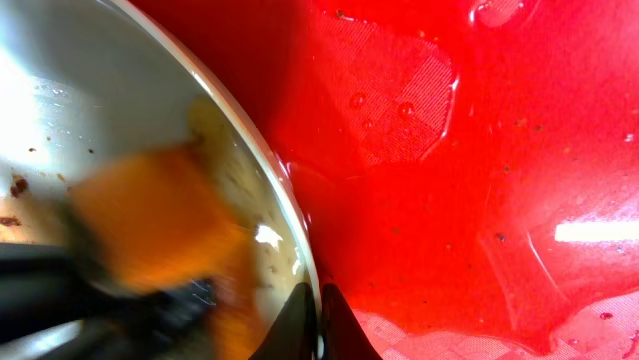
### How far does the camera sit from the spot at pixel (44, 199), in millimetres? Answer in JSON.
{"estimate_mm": 104}

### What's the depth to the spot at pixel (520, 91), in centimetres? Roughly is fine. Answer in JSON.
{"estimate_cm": 7}

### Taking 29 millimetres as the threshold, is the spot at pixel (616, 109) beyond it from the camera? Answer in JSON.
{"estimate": true}

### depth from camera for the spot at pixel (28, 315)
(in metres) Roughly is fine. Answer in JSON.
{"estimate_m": 0.07}

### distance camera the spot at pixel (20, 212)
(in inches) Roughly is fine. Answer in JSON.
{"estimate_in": 4}

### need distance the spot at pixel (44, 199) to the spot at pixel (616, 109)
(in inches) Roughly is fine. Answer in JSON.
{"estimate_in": 6}

